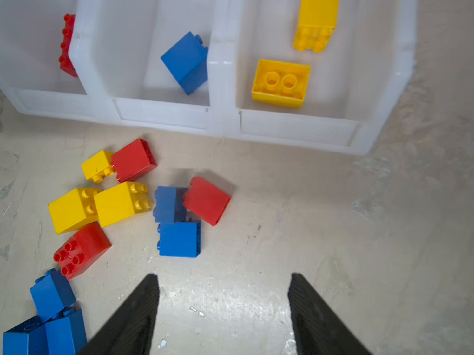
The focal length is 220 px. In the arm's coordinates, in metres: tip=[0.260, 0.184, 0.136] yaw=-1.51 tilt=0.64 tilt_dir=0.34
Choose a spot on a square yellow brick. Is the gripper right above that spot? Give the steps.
Square yellow brick: pixel (72, 210)
Where the gripper would land: (246, 239)
Error right in the image ≈ -0.175 m
Error up in the image ≈ 0.028 m
Image right, in the arm's axes = (cos(yaw), sin(yaw)) = (cos(-1.51), sin(-1.51)) = (0.061, -0.998)
Image up, in the arm's axes = (-sin(yaw), cos(yaw)) = (0.998, 0.061)
Move = error right × image right + error up × image up = -0.175 × (0.061, -0.998) + 0.028 × (0.998, 0.061) = (0.017, 0.176) m
New position = tip + move = (0.260, 0.184) + (0.017, 0.176) = (0.277, 0.360) m
Distance to move = √(0.017² + 0.176²) = 0.177 m
Lined up (within 0.02 m)? 0.177 ≥ 0.02, so no
